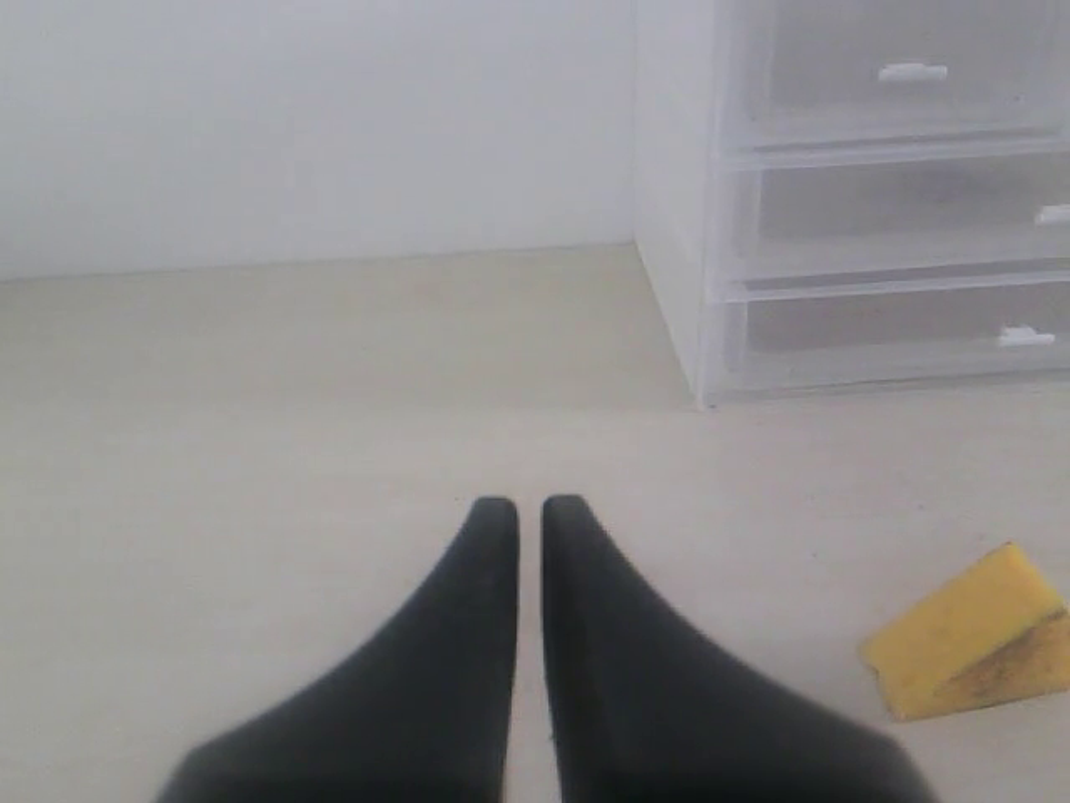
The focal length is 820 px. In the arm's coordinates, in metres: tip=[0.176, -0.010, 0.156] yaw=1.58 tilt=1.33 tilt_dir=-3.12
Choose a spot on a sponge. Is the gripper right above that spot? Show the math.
Sponge: at (973, 636)
Where the gripper would land: below the picture
Gap right in the picture: about 0.152 m
Gap up in the picture: about 0.113 m
Picture right, in the arm's axes = (cos(yaw), sin(yaw)) = (cos(1.58), sin(1.58)) = (-0.009, 1.000)
Picture up, in the arm's axes = (-sin(yaw), cos(yaw)) = (-1.000, -0.009)
Move = gap right * picture right + gap up * picture up = 0.152 * (-0.009, 1.000) + 0.113 * (-1.000, -0.009) = (-0.114, 0.151) m
Target = tip + move = (0.176, -0.010) + (-0.114, 0.151) = (0.062, 0.141) m
Distance to move = sqrt((-0.114)^2 + 0.151^2) = 0.189 m
Lined up (within 0.02 m)? 0.189 >= 0.02, so no
